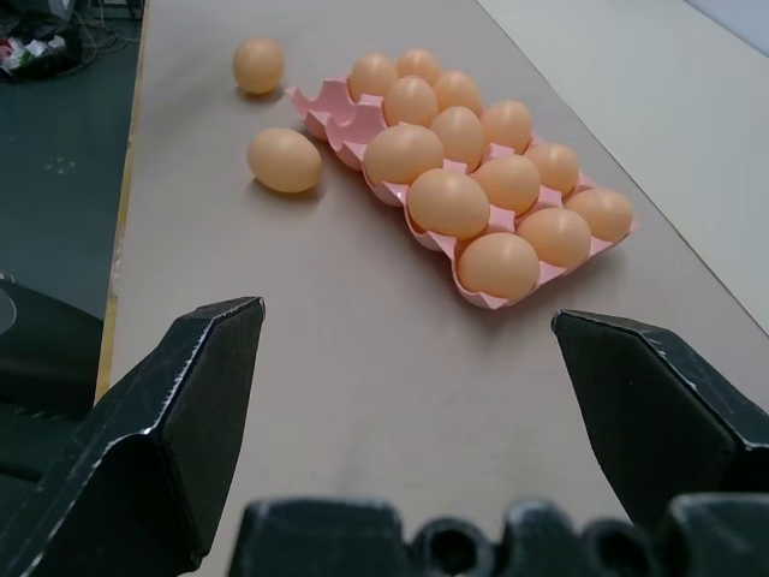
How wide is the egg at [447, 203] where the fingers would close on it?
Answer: Probably around 4.7 cm.
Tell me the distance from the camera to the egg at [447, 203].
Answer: Somewhere near 26.1 cm.
